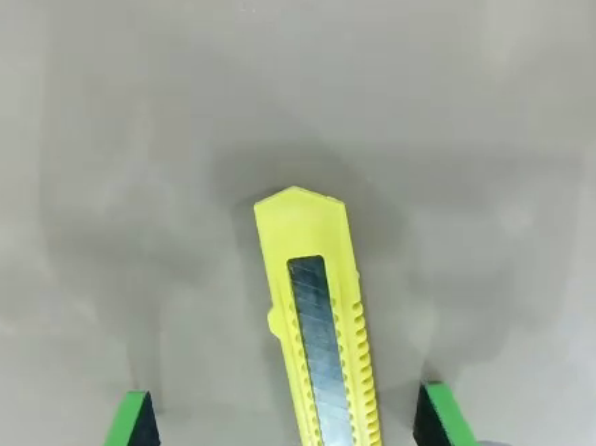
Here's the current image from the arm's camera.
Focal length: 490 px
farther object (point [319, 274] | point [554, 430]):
point [554, 430]
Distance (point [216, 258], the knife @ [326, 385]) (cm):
4.8
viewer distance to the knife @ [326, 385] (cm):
13.4
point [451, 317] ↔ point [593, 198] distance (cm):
5.6
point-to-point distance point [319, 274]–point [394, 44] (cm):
6.2
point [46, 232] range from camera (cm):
13.5
